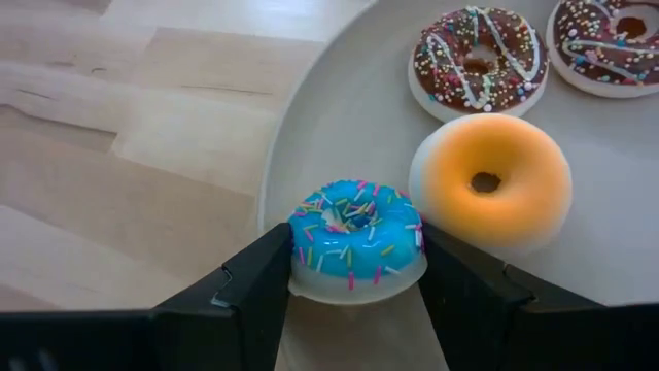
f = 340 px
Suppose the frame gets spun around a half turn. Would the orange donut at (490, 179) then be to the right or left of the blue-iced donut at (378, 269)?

left

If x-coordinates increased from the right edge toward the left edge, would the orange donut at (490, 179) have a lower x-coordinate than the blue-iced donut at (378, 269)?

yes

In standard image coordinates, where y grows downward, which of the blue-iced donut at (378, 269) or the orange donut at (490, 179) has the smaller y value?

the orange donut

